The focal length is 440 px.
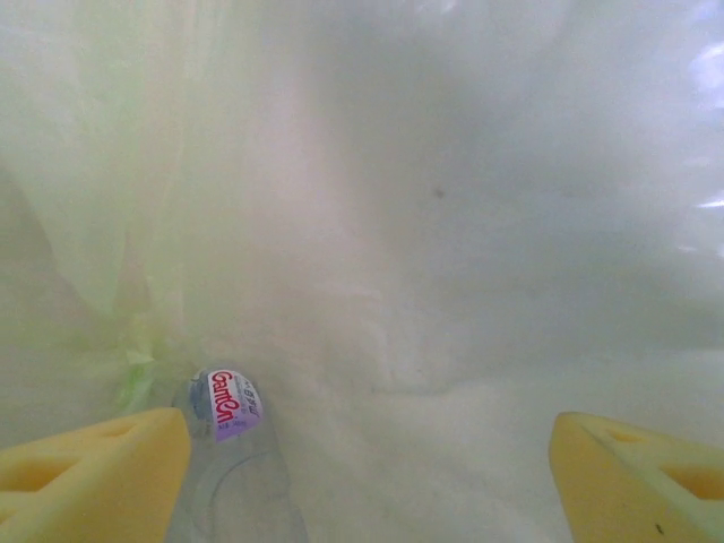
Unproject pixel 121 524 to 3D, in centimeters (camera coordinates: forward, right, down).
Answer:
(7.2, -4.0, 4.2)

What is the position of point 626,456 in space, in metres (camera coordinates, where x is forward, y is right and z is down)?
(0.069, 0.042, 0.029)

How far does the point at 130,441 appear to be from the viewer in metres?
0.075

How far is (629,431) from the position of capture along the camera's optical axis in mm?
79

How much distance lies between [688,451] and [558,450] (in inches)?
0.93

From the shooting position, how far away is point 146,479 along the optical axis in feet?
0.260

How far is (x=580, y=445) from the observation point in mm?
80

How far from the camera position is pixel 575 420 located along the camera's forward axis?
0.275ft

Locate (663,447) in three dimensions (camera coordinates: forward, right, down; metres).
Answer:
(0.073, 0.050, 0.029)

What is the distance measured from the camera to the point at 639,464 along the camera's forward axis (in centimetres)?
6.6

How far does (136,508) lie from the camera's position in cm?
7.6

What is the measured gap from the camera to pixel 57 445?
0.074 metres

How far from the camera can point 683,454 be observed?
0.072 metres
